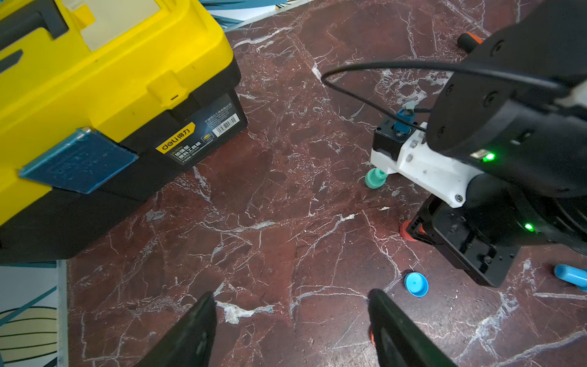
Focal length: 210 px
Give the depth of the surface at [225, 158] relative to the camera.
Its depth is about 0.335 metres.
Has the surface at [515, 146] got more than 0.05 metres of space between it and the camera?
Yes
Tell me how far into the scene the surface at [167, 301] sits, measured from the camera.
Close to 0.283 metres.
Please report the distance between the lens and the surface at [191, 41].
Roughly 0.190 metres.
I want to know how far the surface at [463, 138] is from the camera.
I'd estimate 0.100 metres.
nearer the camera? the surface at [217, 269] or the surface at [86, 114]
The surface at [86, 114].
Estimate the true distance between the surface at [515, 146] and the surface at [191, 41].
That's roughly 0.241 metres.
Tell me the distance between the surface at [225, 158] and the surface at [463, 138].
My estimate is 0.304 metres.
